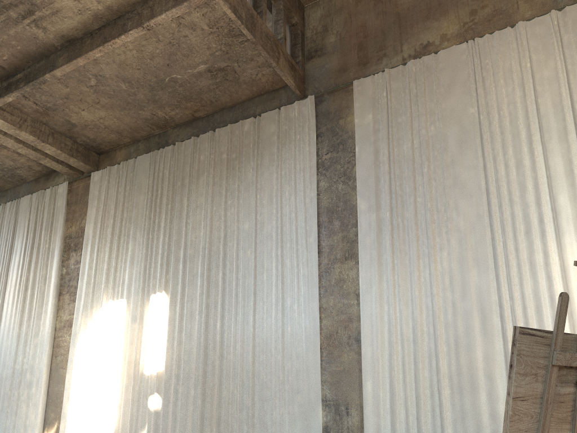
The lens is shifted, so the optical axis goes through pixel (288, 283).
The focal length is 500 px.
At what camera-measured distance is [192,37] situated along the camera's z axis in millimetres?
10846

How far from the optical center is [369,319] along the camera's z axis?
965cm

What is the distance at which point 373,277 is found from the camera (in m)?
9.80

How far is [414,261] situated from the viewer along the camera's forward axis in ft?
30.9

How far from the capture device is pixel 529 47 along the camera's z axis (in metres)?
9.37

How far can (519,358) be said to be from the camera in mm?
1681

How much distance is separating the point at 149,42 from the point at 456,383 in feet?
31.5

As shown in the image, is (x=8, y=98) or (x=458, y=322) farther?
(x=8, y=98)

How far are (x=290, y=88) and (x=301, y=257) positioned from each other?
180 inches

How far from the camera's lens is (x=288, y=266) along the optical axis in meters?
10.9

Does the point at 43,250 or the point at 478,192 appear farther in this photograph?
the point at 43,250

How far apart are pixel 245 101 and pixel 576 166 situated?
8045mm

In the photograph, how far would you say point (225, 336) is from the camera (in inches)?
443

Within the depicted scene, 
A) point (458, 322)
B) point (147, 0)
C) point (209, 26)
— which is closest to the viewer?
point (458, 322)

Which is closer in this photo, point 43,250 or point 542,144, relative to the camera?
point 542,144

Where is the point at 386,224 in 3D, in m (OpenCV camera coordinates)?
(1.97, -1.18, 9.96)

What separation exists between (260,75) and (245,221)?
3.61 meters

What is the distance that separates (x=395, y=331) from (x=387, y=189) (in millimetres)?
2912

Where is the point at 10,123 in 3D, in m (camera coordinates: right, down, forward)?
(-7.35, -4.22, 13.08)

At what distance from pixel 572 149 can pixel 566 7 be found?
2919mm

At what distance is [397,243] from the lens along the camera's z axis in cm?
971

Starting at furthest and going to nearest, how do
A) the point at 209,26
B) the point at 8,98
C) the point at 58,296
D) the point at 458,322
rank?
the point at 58,296 → the point at 8,98 → the point at 209,26 → the point at 458,322

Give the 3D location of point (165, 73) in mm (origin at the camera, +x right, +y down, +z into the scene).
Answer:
(-2974, -5068, 11963)
